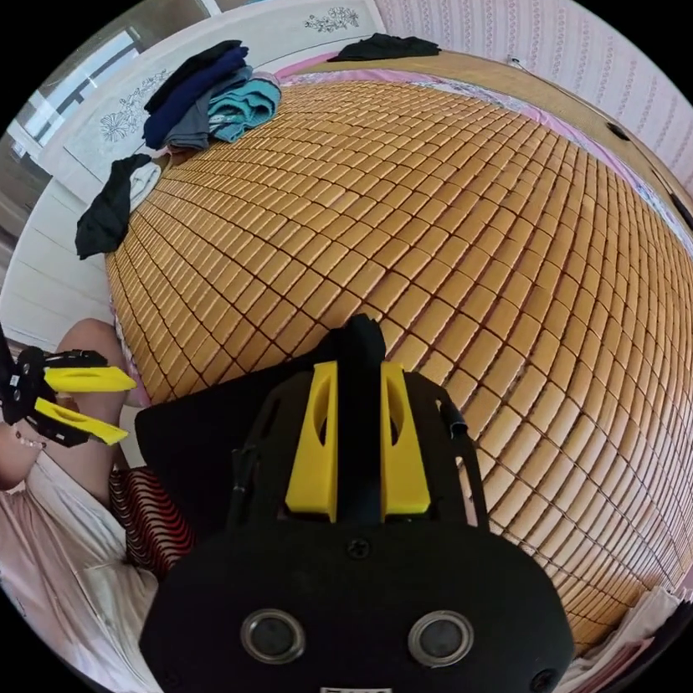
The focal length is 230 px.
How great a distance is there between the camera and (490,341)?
0.183 meters

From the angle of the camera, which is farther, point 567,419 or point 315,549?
point 567,419

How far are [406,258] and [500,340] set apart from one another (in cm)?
12.1

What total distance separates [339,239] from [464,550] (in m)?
0.271

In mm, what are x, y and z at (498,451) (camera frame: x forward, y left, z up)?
(155, -124, -84)

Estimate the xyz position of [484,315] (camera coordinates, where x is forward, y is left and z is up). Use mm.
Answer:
(191, -125, 30)

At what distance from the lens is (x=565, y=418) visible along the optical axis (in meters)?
0.146

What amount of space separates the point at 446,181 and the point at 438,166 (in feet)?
0.123

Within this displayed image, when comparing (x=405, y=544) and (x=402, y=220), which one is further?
(x=402, y=220)

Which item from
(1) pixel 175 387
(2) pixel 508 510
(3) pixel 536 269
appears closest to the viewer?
(2) pixel 508 510

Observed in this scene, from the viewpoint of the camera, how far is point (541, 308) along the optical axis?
0.588ft

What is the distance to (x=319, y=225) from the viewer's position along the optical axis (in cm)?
26.2

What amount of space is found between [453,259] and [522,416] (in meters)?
0.163

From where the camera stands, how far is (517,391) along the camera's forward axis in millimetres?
165

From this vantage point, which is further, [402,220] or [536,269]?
[402,220]

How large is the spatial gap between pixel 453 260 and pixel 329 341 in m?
0.148

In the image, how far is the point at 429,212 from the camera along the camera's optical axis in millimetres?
240

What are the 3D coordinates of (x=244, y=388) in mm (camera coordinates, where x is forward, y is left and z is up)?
(209, 97, -39)

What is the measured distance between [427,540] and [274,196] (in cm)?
39.0

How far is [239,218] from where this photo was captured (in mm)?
298

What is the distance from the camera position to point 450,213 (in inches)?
9.20

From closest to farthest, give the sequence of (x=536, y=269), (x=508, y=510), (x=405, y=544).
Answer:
(x=405, y=544) → (x=508, y=510) → (x=536, y=269)

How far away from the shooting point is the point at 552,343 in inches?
6.59
